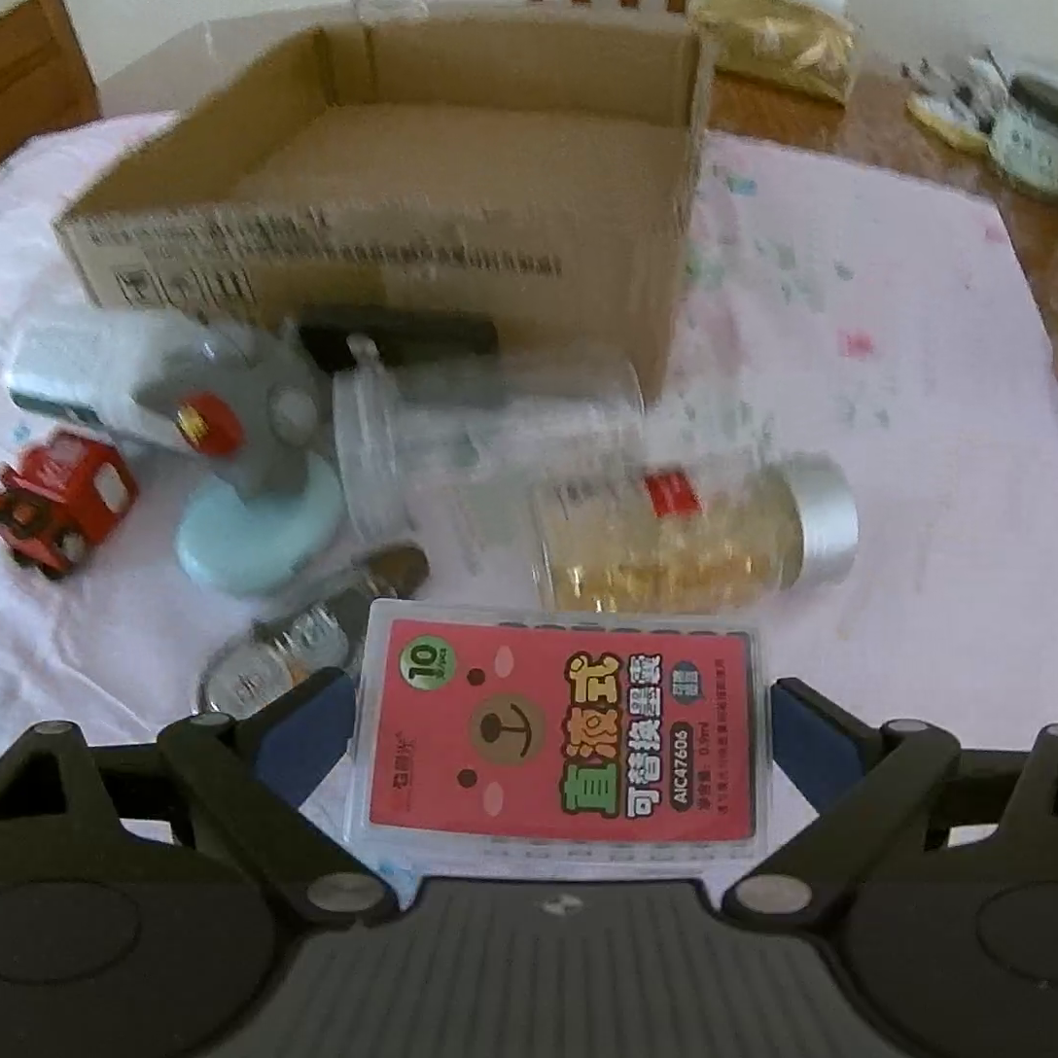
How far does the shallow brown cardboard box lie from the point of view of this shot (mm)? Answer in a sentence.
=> The shallow brown cardboard box sits about 349mm away.
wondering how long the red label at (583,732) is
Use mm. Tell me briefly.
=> close to 71mm
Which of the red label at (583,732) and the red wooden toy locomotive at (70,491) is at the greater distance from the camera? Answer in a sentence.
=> It's the red wooden toy locomotive.
